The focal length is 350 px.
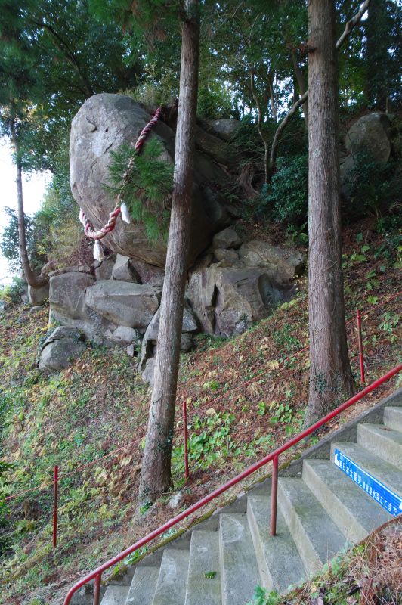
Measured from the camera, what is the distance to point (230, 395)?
7012 mm

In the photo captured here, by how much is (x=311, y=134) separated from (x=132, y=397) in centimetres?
734

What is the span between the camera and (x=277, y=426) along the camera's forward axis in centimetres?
568

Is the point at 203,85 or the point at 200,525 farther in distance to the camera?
the point at 203,85

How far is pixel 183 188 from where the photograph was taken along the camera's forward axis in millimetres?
5773

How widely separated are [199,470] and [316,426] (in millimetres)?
3040

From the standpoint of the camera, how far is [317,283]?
472 centimetres

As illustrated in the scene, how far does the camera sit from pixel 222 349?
8.80 m

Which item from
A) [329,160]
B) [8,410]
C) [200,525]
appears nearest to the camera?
[200,525]

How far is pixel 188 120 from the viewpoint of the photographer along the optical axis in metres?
5.95

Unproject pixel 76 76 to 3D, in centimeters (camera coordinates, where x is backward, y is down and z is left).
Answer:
(-1288, -833, 459)

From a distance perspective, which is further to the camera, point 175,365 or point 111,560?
point 175,365

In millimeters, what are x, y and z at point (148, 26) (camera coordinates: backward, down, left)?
(-6305, -4981, 950)

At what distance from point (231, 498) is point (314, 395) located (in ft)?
5.33

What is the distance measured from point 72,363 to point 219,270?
219 inches

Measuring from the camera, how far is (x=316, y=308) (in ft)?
15.4

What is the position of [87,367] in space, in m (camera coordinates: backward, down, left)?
(-10.71, 2.01, 3.49)

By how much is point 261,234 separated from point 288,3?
5123 millimetres

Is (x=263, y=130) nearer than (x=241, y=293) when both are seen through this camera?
No

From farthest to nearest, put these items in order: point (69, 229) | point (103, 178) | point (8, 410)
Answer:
1. point (69, 229)
2. point (8, 410)
3. point (103, 178)

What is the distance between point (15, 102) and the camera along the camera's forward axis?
12.4m

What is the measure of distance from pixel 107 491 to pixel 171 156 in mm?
7808

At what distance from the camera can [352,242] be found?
9039 millimetres
